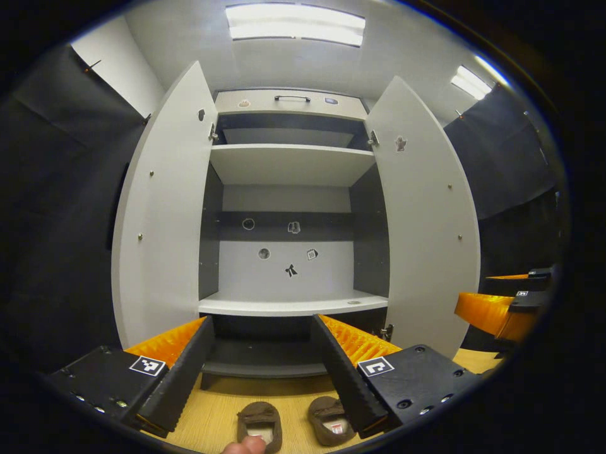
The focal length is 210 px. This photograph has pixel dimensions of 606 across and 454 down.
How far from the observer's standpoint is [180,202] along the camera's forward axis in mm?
313

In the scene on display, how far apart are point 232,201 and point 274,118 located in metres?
0.371

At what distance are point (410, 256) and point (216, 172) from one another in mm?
635

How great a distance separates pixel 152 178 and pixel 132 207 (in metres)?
0.065

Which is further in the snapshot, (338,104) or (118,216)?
(338,104)

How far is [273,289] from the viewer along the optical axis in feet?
2.253

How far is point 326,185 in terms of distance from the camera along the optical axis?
0.755m

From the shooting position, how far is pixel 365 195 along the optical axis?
0.659 m

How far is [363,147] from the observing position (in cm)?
63.2

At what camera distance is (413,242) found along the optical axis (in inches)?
16.05

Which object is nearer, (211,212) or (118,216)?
(118,216)

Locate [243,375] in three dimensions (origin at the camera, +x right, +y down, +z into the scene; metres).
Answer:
(-0.151, 0.508, 0.429)

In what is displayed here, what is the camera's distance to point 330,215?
2.436ft

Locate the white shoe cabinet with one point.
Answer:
(291, 302)

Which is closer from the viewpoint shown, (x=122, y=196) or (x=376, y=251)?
(x=122, y=196)

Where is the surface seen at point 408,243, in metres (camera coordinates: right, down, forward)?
(0.250, 0.043, 0.430)

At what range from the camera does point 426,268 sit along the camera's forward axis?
35.6 centimetres

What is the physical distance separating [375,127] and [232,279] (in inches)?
29.55
